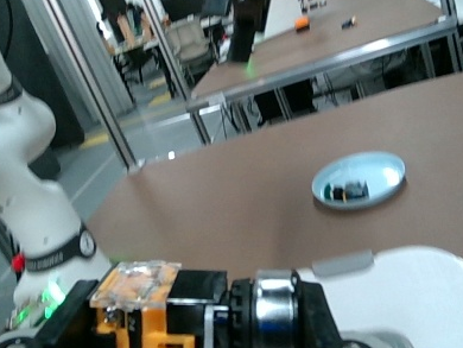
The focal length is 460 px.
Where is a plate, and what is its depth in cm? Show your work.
Position in the image: (338, 187)
Opposite edges: (313, 187), (403, 174)
Span in the image = √((403 - 313)² + (187 - 174)²) = 91 px
Physical span ≈ 17.7 cm
Depth = focal length × physical span / span in the image = 460 × 17.7 / 91 = 89.5 cm
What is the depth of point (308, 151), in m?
1.158
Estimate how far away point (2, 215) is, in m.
0.748
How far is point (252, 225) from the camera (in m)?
0.934
